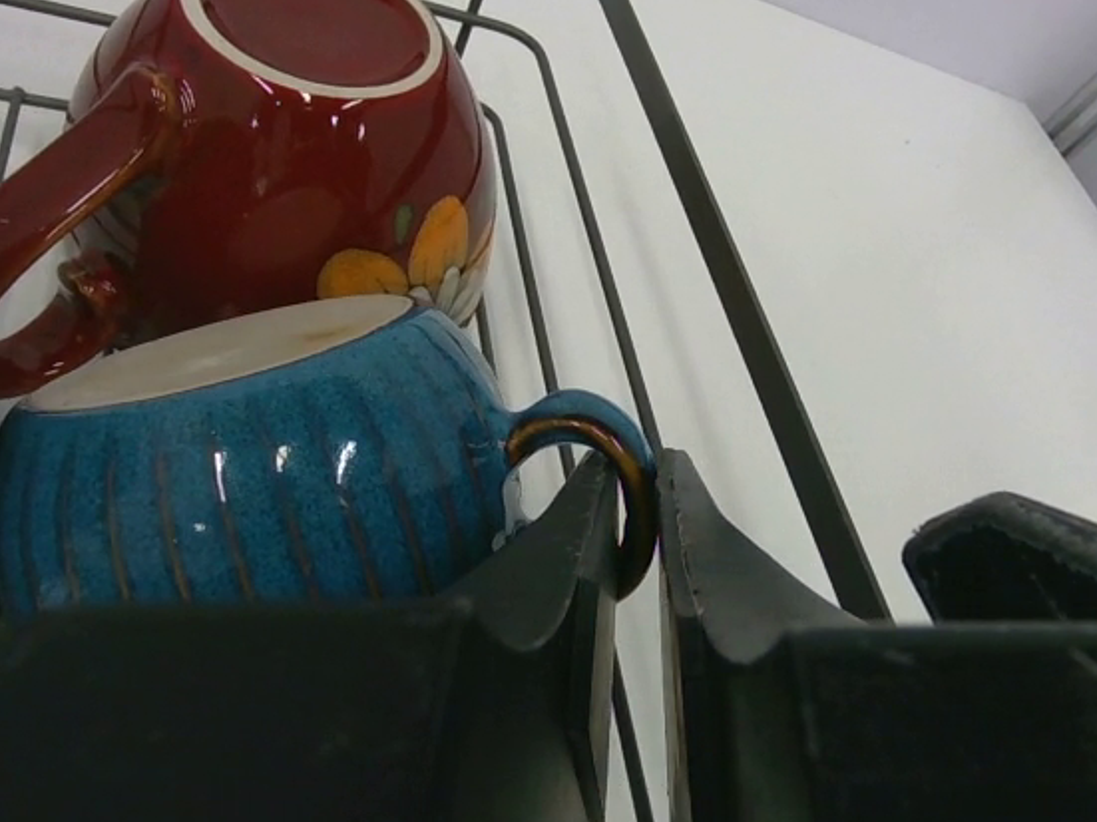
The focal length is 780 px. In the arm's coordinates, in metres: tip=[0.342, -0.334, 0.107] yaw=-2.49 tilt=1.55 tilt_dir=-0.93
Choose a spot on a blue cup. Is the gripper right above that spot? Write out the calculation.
Blue cup: pixel (323, 448)
Where the gripper would land: (487, 636)
Offset right in the picture ≈ -0.056 m
Offset up in the picture ≈ -0.018 m, ignoring height (the point only appears above the landing spot because of the viewpoint)
Picture right, in the arm's axes = (cos(yaw), sin(yaw)) = (cos(-2.49), sin(-2.49)) = (-0.795, -0.606)
Picture up, in the arm's axes = (-sin(yaw), cos(yaw)) = (0.606, -0.795)
Move = offset right × picture right + offset up × picture up = -0.056 × (-0.795, -0.606) + (-0.018) × (0.606, -0.795) = (0.034, 0.048) m
Goal = tip + move = (0.342, -0.334) + (0.034, 0.048) = (0.376, -0.286) m
Length of the move = √(0.034² + 0.048²) = 0.059 m
Lined up (within 0.02 m)? 0.059 ≥ 0.02, so no
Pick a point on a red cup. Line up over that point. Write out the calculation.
Red cup: pixel (273, 146)
Where the gripper would land: (487, 636)
Offset right in the picture ≈ -0.080 m
Offset up in the picture ≈ 0.047 m
Picture right, in the arm's axes = (cos(yaw), sin(yaw)) = (cos(-2.49), sin(-2.49)) = (-0.795, -0.606)
Picture up, in the arm's axes = (-sin(yaw), cos(yaw)) = (0.606, -0.795)
Move = offset right × picture right + offset up × picture up = -0.080 × (-0.795, -0.606) + 0.047 × (0.606, -0.795) = (0.092, 0.011) m
Goal = tip + move = (0.342, -0.334) + (0.092, 0.011) = (0.434, -0.323) m
Length of the move = √(0.092² + 0.011²) = 0.093 m
Lined up before the move (within 0.02 m)? 0.093 ≥ 0.02, so no
